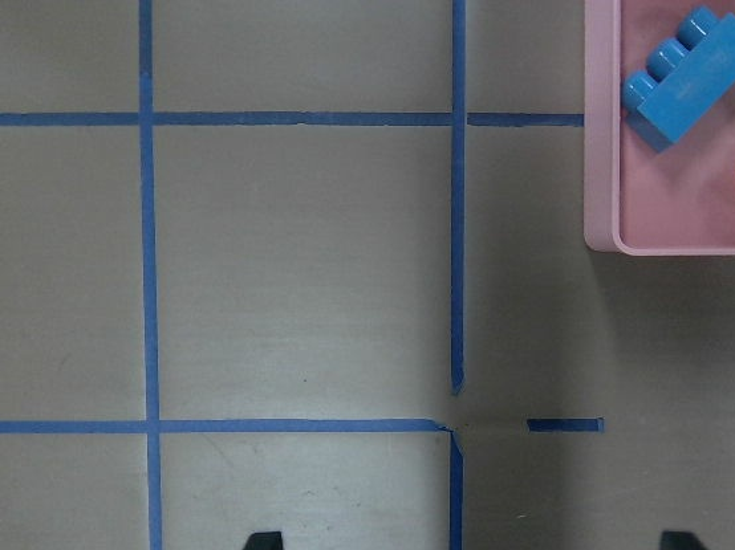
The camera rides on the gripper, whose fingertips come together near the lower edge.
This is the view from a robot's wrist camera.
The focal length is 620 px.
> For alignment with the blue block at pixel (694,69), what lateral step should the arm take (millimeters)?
right by 175 mm
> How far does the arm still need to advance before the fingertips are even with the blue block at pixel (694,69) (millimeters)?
304 mm
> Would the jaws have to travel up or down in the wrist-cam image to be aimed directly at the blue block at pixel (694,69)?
up
